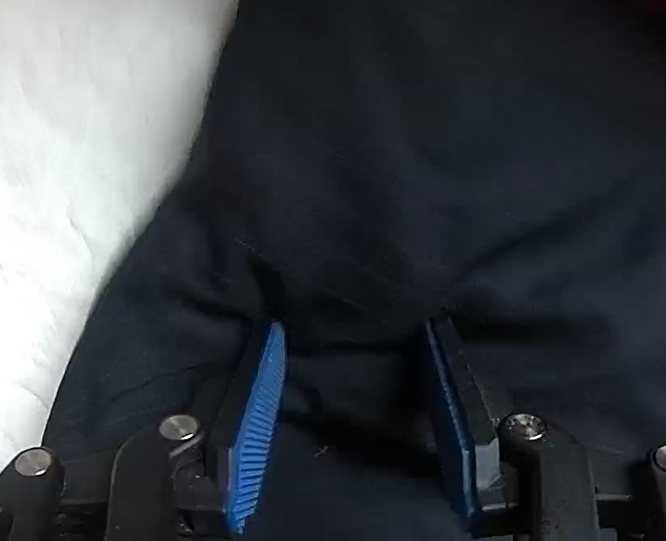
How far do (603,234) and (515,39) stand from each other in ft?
0.230

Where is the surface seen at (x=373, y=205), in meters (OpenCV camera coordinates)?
(0.010, -0.016, 0.126)

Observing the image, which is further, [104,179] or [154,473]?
[104,179]

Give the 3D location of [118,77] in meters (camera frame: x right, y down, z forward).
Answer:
(-0.067, -0.057, 0.133)

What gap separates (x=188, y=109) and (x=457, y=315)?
3.86 inches

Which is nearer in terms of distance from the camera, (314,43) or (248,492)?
(248,492)

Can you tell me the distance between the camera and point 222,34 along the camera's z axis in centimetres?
14.7

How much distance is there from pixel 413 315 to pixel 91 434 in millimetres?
85

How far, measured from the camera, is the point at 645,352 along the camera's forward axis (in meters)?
0.130

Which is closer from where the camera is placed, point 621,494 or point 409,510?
point 621,494

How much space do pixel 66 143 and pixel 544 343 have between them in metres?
0.147

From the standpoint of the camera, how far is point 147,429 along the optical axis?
0.080 m

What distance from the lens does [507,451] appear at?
0.078 metres

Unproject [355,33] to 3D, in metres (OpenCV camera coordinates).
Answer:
(0.006, -0.070, 0.135)

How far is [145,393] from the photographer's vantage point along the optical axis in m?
0.110

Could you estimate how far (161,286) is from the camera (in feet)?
0.393

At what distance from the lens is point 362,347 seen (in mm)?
124

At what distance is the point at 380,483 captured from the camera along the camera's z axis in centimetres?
11.7

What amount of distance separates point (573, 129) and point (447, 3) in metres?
0.058

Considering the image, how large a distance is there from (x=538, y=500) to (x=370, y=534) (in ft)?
0.205

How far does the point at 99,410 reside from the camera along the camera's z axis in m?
0.108
